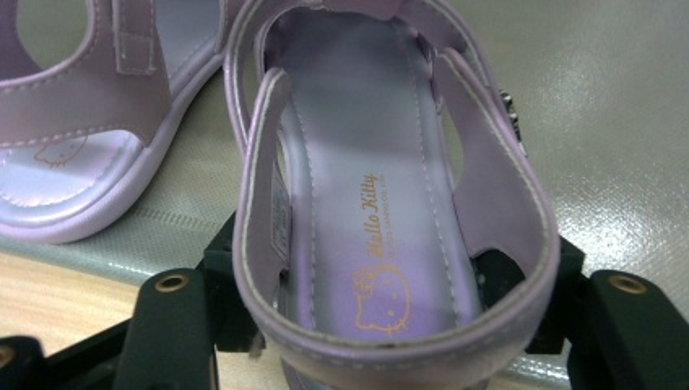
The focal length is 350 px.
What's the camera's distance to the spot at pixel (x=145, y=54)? About 0.106 m.
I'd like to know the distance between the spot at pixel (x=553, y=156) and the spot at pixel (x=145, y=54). About 0.144 m.
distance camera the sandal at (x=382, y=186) About 0.097 m.
